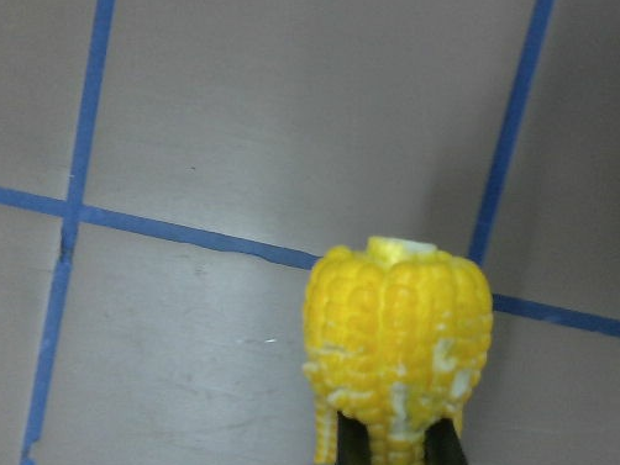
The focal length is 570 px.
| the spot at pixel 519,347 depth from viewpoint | 33.2 cm. |
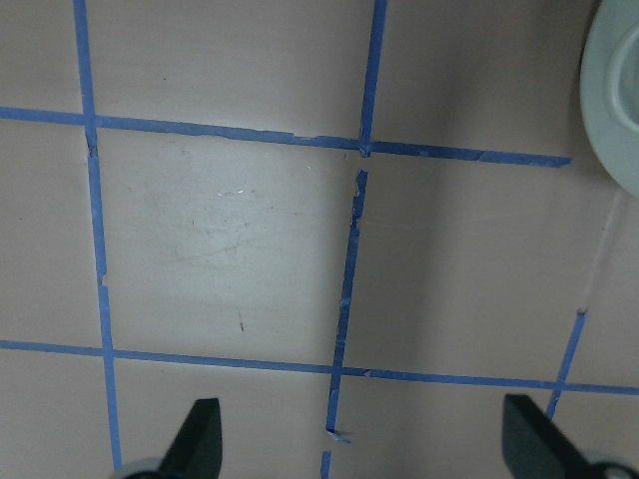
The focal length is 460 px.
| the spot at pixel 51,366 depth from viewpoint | 48.9 cm. |
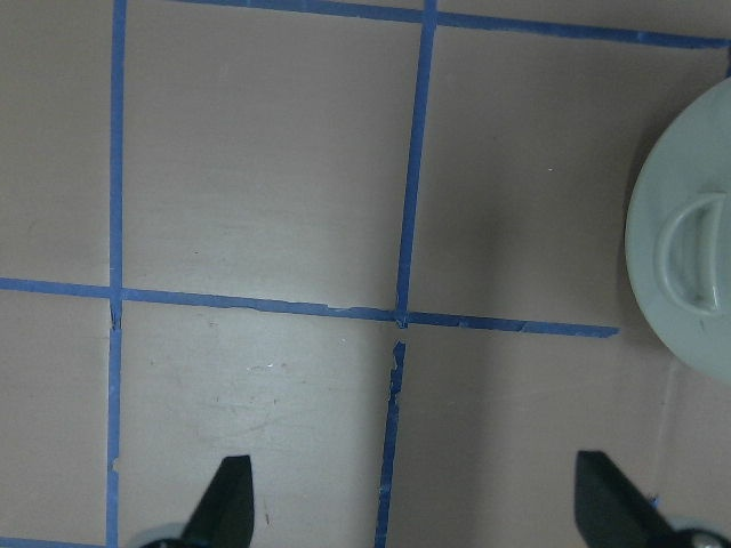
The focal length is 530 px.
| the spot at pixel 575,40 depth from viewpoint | 41.2 cm. |
